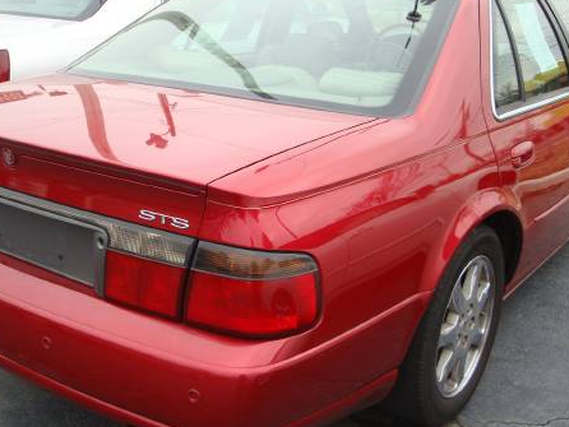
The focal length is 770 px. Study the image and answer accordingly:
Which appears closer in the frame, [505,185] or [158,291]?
[158,291]

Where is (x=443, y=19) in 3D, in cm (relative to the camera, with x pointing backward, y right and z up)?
(-283, 58, 70)

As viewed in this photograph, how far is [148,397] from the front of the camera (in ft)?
6.50

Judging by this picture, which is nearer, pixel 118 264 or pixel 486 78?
pixel 118 264

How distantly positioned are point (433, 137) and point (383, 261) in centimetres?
51

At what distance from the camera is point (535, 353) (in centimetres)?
344

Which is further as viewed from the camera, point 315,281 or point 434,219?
point 434,219

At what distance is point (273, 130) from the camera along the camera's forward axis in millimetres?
2272

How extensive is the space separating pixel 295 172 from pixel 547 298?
8.13ft

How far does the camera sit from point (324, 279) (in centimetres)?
197

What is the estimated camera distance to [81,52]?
526 centimetres

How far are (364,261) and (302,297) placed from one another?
0.83ft

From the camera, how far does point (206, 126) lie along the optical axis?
2288 mm

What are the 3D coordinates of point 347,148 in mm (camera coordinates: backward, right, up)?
(-2191, 178, 184)

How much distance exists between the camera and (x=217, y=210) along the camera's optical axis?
6.21 ft

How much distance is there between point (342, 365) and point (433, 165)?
713mm

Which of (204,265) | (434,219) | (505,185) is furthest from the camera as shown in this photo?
(505,185)

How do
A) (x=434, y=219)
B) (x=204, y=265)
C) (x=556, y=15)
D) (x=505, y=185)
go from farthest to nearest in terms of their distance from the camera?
(x=556, y=15) > (x=505, y=185) > (x=434, y=219) > (x=204, y=265)

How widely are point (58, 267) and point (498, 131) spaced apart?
5.24 feet

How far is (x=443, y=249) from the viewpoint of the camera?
2424mm

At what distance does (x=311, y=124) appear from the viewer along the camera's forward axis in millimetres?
2361

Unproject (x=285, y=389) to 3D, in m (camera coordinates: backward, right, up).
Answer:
(-1.95, 0.00, -0.45)

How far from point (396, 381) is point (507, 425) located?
66 centimetres
